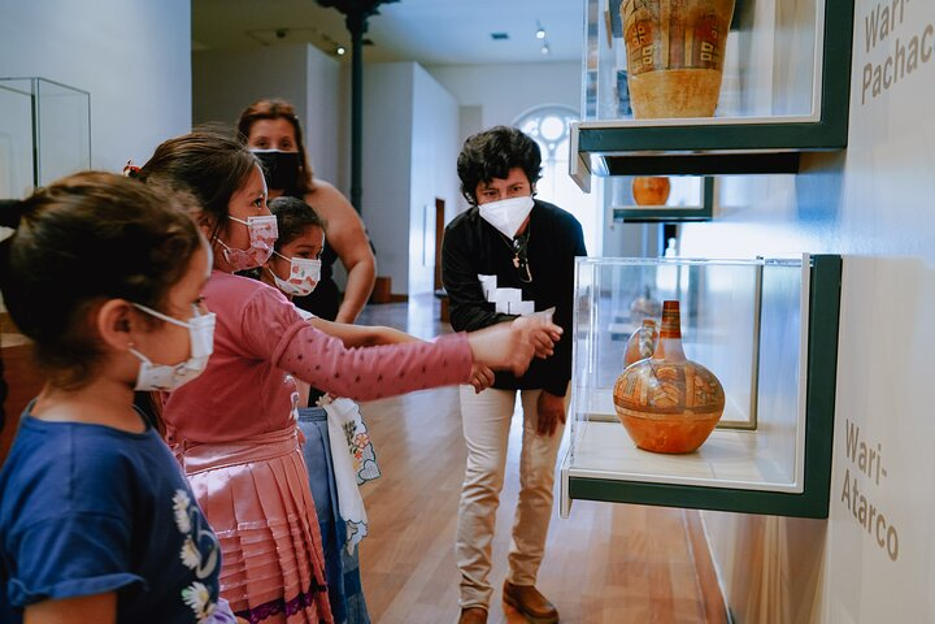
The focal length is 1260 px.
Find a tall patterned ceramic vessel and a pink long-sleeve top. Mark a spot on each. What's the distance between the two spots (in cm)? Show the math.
Tall patterned ceramic vessel: at (669, 394), depth ≈ 220.8 cm
Pink long-sleeve top: at (285, 354), depth ≈ 197.1 cm
Gap in the image plane ≈ 64.2 cm
Depth gap = 220.8 - 197.1 = 23.7 cm
Distance = √(gap in the image plane² + depth gap²) = √(64.2² + 23.7²) = 68.4 cm
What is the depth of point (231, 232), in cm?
213.1
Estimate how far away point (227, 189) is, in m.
2.120
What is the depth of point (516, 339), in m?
1.886
